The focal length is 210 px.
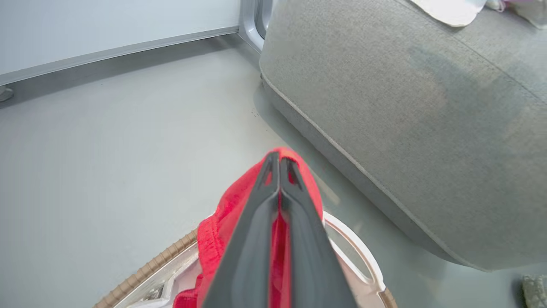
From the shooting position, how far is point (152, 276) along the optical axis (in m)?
0.173

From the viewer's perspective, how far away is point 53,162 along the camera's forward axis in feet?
0.963

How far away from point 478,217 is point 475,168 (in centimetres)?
6.4

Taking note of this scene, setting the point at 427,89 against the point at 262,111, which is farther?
the point at 262,111

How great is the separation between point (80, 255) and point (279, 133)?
1.225ft

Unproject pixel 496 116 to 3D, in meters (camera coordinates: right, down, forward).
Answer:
(0.233, -0.033, 0.208)

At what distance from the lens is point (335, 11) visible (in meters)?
0.269

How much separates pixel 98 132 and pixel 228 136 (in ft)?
0.712

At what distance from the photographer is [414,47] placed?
23.4 centimetres

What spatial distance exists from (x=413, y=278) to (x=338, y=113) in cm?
30.8

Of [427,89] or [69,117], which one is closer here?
[427,89]

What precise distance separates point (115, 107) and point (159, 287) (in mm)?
334

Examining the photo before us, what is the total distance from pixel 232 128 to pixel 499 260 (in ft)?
1.486

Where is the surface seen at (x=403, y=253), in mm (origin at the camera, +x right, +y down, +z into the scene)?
(232, 189, 367)

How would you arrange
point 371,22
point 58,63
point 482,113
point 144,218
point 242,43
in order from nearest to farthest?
1. point 482,113
2. point 371,22
3. point 144,218
4. point 58,63
5. point 242,43

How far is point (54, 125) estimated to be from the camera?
323mm

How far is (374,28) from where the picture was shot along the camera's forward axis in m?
0.250

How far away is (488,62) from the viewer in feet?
0.695

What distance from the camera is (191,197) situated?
1.094 feet

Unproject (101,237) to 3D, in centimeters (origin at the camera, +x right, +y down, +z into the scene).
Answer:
(-22.9, 11.9, 26.7)

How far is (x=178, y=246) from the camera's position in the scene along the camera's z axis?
0.617 ft

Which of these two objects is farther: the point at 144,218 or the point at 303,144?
the point at 303,144

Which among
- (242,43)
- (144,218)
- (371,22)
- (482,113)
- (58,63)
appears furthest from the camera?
(242,43)
